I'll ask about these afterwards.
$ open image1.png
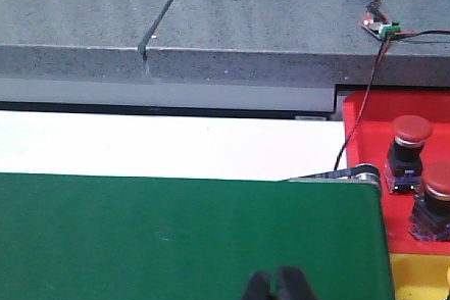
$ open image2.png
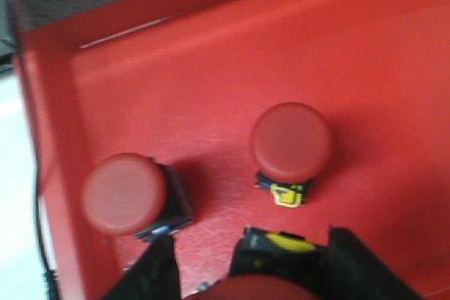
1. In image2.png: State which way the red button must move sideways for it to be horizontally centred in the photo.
Right.
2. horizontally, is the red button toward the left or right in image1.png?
Right.
